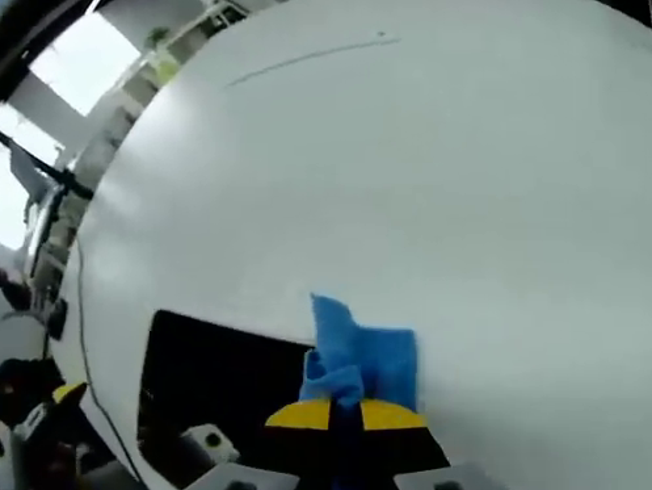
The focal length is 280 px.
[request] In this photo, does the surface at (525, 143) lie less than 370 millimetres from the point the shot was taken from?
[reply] Yep.
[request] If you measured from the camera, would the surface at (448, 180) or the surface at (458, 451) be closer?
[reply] The surface at (458, 451) is closer to the camera.
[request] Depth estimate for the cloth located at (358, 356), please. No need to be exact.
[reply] It's about 110 millimetres away.
